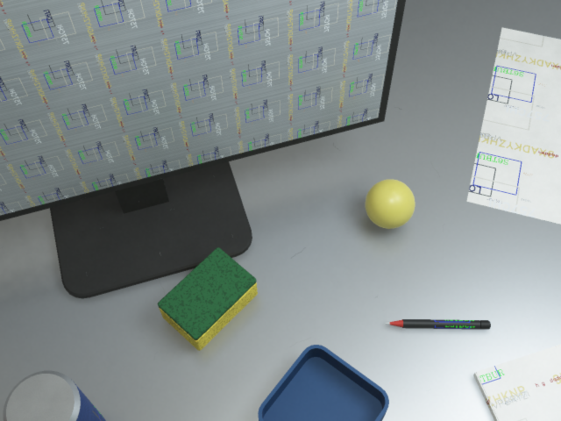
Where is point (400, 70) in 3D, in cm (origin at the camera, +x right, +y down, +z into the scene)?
(16.1, -18.8, 96.0)

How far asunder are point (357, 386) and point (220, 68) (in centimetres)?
34.9

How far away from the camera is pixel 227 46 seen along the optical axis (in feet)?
2.123

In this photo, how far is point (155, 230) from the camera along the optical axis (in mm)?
827

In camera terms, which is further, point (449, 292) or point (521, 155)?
point (521, 155)

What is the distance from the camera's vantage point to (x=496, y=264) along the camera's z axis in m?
0.810

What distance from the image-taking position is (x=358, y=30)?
0.682m

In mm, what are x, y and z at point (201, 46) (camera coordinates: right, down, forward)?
(-71, -146, 638)

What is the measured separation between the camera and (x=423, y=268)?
808mm

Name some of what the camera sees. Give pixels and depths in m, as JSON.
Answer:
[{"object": "monitor", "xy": [171, 117], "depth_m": 0.706}, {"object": "sponge", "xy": [208, 298], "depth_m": 0.753}]

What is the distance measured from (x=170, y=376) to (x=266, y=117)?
29.0 centimetres

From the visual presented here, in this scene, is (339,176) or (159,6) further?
(339,176)

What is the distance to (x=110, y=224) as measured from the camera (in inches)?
32.75

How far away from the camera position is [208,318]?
0.741 meters

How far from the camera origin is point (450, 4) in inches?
40.23

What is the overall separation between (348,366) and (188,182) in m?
0.297

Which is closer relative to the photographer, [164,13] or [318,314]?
[164,13]

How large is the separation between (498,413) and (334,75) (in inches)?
14.87
